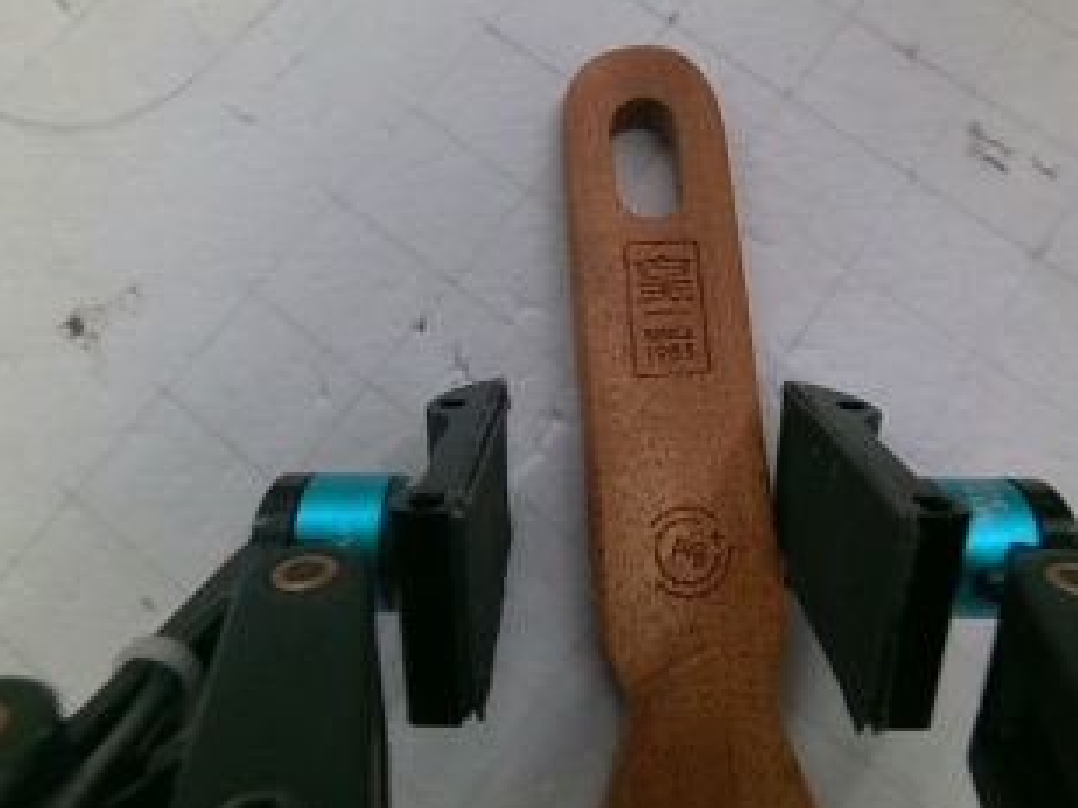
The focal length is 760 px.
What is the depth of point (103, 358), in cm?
11.5
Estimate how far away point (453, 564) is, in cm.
7.0
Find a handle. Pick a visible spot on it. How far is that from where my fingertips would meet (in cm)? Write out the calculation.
Where the fingertips would meet: pixel (635, 459), depth: about 11.4 cm
Handle: pixel (691, 592), depth: about 9.9 cm
Forward = object depth - fingertip depth = 9.9 - 11.4 = -1.5 cm
Right of the fingertips: about 0.6 cm
Down from the fingertips: about 1.6 cm
Straight-line distance = sqrt(forward^2 + right^2 + down^2) = sqrt((-1.5)^2 + 0.6^2 + 1.6^2) = 2.3 cm
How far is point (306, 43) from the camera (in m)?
0.13
